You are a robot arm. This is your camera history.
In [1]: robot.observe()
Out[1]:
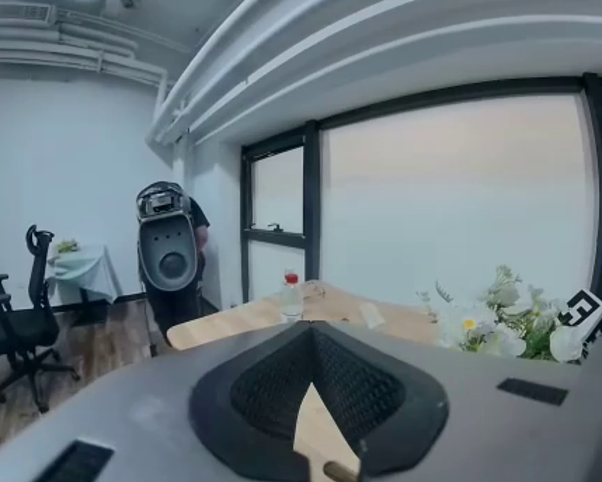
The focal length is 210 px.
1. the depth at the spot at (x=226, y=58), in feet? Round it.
3 ft
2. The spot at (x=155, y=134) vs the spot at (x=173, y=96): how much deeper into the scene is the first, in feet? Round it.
2 ft
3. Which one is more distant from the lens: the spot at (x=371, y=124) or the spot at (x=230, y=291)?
The spot at (x=230, y=291)
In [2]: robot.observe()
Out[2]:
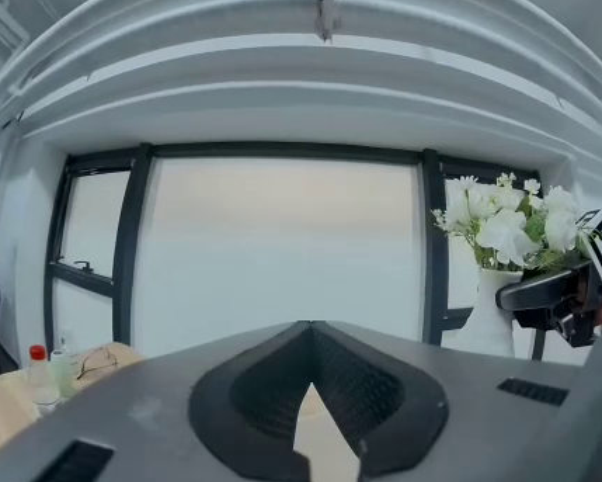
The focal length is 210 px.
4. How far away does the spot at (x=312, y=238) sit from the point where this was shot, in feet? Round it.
3 ft
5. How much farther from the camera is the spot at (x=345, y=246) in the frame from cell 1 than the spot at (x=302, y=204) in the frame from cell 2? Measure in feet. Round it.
1 ft
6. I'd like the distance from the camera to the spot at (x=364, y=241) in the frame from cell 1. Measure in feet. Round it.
4 ft
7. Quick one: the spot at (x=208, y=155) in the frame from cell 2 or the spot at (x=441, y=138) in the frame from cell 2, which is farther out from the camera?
The spot at (x=208, y=155) in the frame from cell 2
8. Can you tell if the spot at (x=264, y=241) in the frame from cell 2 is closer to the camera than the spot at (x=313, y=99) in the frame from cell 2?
No
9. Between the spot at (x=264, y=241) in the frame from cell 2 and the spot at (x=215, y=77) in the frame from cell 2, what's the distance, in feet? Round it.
3 ft
